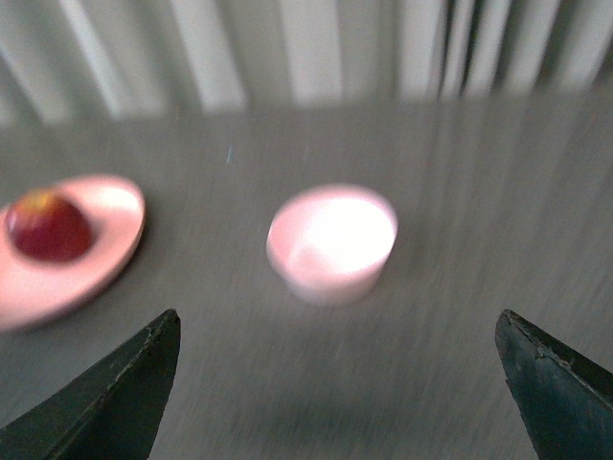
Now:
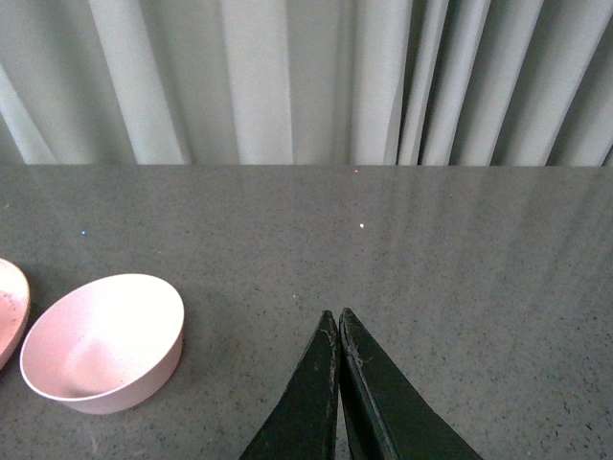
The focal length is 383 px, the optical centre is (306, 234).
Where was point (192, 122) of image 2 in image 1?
[250, 64]
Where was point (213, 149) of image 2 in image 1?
[269, 88]
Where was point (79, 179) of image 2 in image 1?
[158, 123]
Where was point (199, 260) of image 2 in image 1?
[267, 179]
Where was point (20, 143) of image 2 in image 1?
[109, 95]
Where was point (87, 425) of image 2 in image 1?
[199, 290]
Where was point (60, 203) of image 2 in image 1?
[148, 143]
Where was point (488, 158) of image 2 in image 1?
[533, 77]
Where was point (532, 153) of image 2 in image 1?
[581, 68]
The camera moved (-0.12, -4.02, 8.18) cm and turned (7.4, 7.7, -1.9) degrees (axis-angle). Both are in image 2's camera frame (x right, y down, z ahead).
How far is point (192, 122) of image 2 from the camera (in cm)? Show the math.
Match in image 1: (250, 64)
Lens distortion: small
With the camera's turn undone = (250, 64) rotated by (-7.4, -7.7, 1.9) degrees = (205, 114)
Parallax in x = 205 - 192 = 13 px
Pixels from centre = 205 - 306 = -101 px
Depth = (focal length * move right - pixels from centre * move ahead) / parallax = (383 * (-0.12) - (-101) * 8.18) / 13 = (-45.96 - (-826.18)) / 13 = 780.22 / 13 = 60.0 cm
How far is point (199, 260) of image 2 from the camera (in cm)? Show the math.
Match in image 1: (267, 179)
Lens distortion: small
With the camera's turn undone = (267, 179) rotated by (-7.4, -7.7, 1.9) degrees = (216, 226)
Parallax in y = 226 - 260 = -34 px
Pixels from centre = 226 - 234 = -8 px
Depth = (focal length * move down - pixels from centre * move ahead) / parallax = (383 * (-4.02) - (-8) * 8.18) / (-34) = (-1539.66 - (-65.44)) / (-34) = -1474.22 / (-34) = 43.4 cm
